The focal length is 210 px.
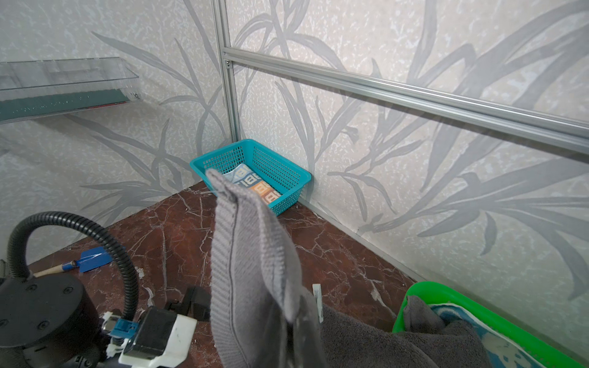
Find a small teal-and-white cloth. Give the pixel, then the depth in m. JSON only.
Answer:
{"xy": [497, 347], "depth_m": 0.353}

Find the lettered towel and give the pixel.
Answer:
[255,185]

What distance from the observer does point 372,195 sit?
22.11 inches

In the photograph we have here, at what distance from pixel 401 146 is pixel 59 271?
856 mm

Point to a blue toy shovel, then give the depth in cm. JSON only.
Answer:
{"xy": [92, 258], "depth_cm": 53.3}

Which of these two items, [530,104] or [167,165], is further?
[167,165]

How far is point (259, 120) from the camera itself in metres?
0.764

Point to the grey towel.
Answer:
[252, 270]

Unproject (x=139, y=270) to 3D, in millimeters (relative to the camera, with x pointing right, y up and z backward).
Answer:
(-372, -202, -524)

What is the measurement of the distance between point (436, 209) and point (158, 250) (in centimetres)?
70.1

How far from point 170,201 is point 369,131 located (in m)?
0.659

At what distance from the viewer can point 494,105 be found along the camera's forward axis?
1.040 feet

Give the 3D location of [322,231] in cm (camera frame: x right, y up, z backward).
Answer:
(10.9, -13.2, -63.2)

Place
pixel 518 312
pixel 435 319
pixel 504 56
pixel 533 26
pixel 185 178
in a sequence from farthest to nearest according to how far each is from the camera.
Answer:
pixel 185 178 → pixel 518 312 → pixel 435 319 → pixel 504 56 → pixel 533 26

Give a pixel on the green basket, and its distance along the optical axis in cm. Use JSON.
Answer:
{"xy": [423, 287], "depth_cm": 40.9}

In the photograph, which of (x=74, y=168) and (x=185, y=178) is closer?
(x=74, y=168)

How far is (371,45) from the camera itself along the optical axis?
418 millimetres

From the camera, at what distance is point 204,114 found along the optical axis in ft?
2.519

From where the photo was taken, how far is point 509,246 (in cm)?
39.6

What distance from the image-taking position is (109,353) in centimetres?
21.3

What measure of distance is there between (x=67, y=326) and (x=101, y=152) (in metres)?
0.583

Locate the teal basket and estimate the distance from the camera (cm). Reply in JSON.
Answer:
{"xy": [255, 149], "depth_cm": 83.2}

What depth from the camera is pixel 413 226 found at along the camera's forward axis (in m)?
0.514
